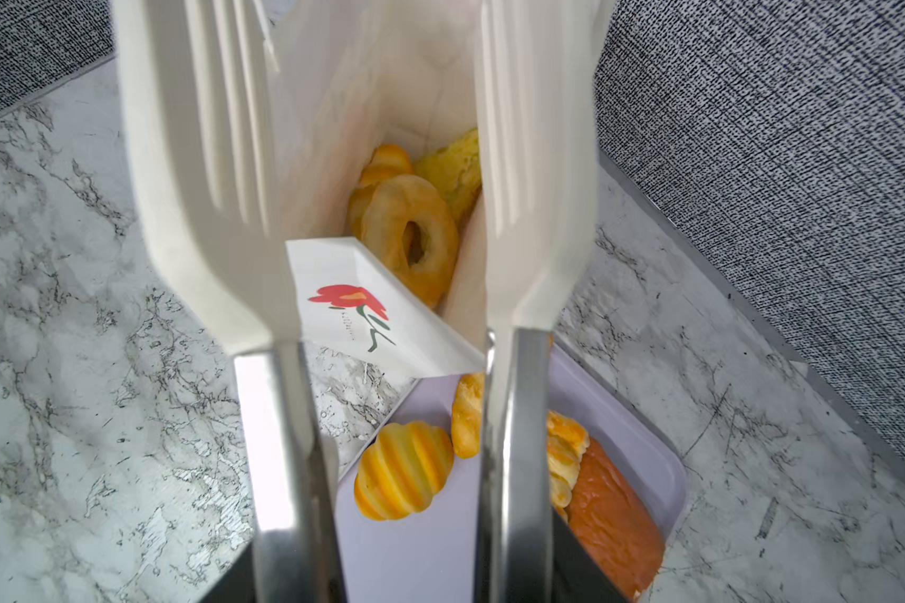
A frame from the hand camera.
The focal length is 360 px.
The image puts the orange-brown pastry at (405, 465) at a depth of 28.5 centimeters.
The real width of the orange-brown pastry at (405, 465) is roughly 7.2 centimeters.
